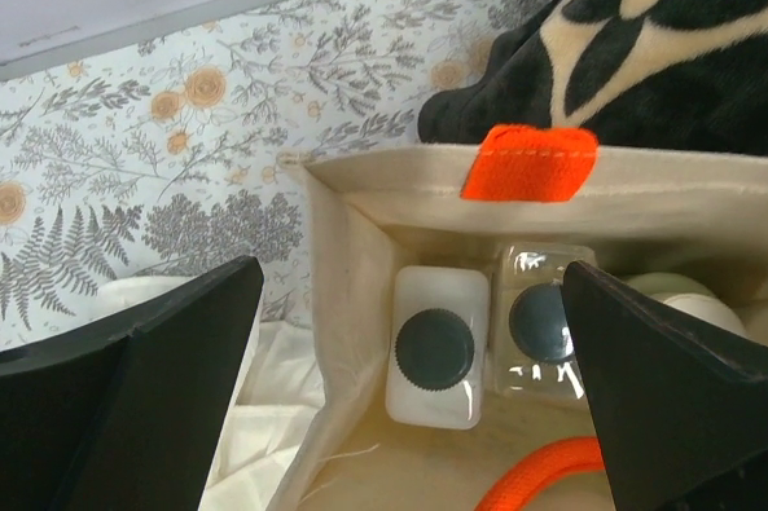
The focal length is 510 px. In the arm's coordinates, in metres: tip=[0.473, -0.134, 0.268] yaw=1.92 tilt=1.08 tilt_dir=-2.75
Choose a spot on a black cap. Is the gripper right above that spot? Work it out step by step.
Black cap: at (435, 342)
Spot straight below the gripper: (425, 286)
Error right in the image ≈ 0.006 m
Error up in the image ≈ -0.025 m
Image right, in the arm's axes = (cos(yaw), sin(yaw)) = (cos(1.92), sin(1.92)) = (-0.342, 0.940)
Image up, in the arm's axes = (-sin(yaw), cos(yaw)) = (-0.940, -0.342)
Move = error right · image right + error up · image up = 0.006 · (-0.342, 0.940) + (-0.025) · (-0.940, -0.342) = (0.021, 0.014) m
New position = tip + move = (0.473, -0.134) + (0.021, 0.014) = (0.494, -0.120) m
Distance to move = √(0.021² + 0.014²) = 0.025 m
Lined up (within 0.02 m)? 0.025 ≥ 0.02, so no
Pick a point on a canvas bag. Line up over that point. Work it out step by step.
Canvas bag: at (654, 194)
Spot straight below the gripper: (425, 286)
Error right in the image ≈ 0.086 m
Error up in the image ≈ 0.027 m
Image right, in the arm's axes = (cos(yaw), sin(yaw)) = (cos(1.92), sin(1.92)) = (-0.342, 0.940)
Image up, in the arm's axes = (-sin(yaw), cos(yaw)) = (-0.940, -0.342)
Move = error right · image right + error up · image up = 0.086 · (-0.342, 0.940) + 0.027 · (-0.940, -0.342) = (-0.055, 0.072) m
New position = tip + move = (0.473, -0.134) + (-0.055, 0.072) = (0.418, -0.062) m
Distance to move = √((-0.055)² + 0.072²) = 0.091 m
Already lined up (within 0.02 m)? 0.091 ≥ 0.02, so no
